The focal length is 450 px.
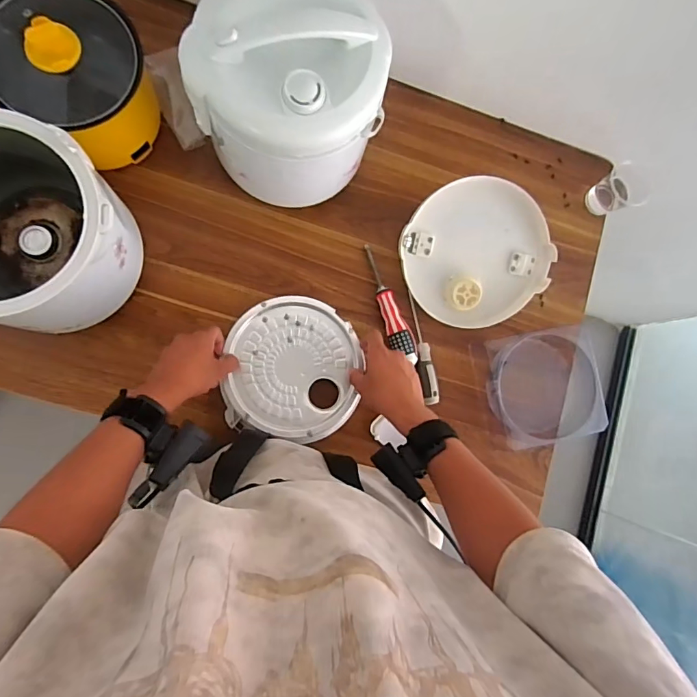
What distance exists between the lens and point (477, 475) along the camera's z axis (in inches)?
18.02

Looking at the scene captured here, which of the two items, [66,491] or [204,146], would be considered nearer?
[66,491]

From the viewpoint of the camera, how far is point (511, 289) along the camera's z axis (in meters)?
0.672

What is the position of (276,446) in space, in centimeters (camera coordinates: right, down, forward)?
(-8.7, 11.7, 54.4)

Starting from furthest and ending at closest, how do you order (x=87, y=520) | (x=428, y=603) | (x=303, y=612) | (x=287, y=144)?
(x=287, y=144) → (x=87, y=520) → (x=428, y=603) → (x=303, y=612)

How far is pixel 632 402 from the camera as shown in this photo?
1440mm

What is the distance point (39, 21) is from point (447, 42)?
51.6 cm

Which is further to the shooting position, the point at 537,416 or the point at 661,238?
the point at 661,238

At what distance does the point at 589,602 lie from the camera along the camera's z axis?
30.6cm

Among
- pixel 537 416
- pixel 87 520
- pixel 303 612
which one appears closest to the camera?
pixel 303 612

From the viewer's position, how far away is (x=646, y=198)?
4.758 feet

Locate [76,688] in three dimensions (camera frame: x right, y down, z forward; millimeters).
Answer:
(-139, 173, 230)

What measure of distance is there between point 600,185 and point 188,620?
79.1 cm

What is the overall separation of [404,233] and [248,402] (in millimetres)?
316

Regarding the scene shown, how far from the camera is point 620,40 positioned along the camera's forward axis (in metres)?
0.793

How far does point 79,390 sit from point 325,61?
503 mm

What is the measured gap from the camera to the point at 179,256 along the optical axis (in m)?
0.632

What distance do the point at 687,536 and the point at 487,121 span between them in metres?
1.324

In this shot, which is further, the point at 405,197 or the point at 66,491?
the point at 405,197

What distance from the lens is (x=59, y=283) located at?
0.442m

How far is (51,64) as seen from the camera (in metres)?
0.489

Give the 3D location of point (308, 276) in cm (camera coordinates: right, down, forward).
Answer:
(-5.8, -10.5, 65.4)

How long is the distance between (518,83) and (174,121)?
52.4 cm
